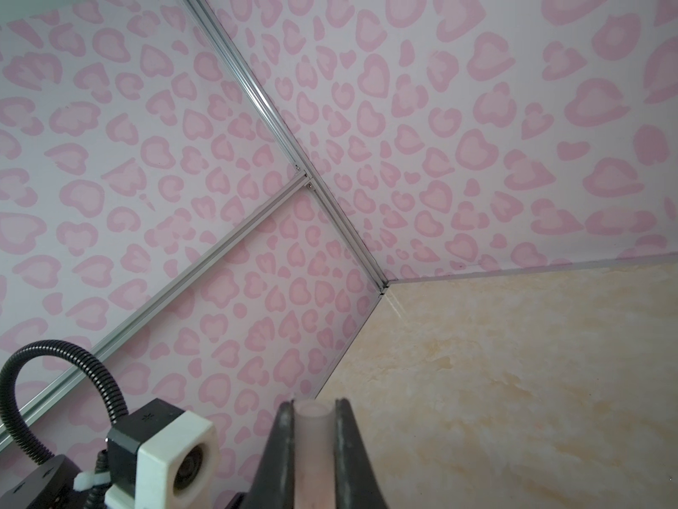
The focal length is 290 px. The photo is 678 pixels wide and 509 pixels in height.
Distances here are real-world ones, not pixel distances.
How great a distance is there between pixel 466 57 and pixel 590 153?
230 mm

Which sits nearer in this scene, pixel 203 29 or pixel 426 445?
pixel 426 445

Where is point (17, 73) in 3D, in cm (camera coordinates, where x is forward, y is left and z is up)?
(47.5, 60.3, 31.8)

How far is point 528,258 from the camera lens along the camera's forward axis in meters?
0.616

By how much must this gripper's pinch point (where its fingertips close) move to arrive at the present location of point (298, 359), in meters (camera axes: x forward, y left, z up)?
(0.658, 0.101, -0.211)

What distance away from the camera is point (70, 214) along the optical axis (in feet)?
1.643

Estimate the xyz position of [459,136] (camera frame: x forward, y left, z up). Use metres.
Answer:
(0.551, -0.219, 0.203)

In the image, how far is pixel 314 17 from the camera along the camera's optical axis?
571 mm

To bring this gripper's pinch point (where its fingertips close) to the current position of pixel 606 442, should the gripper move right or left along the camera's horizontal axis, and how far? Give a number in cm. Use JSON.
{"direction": "right", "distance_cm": 29.8}

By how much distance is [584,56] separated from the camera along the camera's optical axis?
1.338ft

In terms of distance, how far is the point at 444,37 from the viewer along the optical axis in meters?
0.477

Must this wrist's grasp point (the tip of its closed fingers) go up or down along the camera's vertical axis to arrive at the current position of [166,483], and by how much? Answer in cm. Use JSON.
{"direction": "down", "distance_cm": 4.4}

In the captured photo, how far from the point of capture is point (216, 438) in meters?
0.142

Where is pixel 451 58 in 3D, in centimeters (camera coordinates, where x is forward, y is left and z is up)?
(48.8, -18.1, 30.0)

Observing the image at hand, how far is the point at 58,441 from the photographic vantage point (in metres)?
0.451

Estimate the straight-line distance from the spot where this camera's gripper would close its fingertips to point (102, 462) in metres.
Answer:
0.142

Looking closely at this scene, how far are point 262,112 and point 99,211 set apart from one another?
17.85 inches

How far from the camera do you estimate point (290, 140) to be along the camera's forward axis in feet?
2.560

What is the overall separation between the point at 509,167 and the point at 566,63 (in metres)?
0.154

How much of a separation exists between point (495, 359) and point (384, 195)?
0.411 m

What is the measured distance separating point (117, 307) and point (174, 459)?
0.553 m

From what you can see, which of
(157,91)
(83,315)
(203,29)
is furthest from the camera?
(203,29)

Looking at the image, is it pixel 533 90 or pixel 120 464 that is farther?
pixel 533 90

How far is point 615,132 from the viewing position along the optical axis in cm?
43.6

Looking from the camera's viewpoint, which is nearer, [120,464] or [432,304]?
[120,464]

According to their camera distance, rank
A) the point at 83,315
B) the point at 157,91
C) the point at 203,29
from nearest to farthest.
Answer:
the point at 83,315 < the point at 157,91 < the point at 203,29

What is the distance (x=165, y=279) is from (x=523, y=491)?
2.180 feet
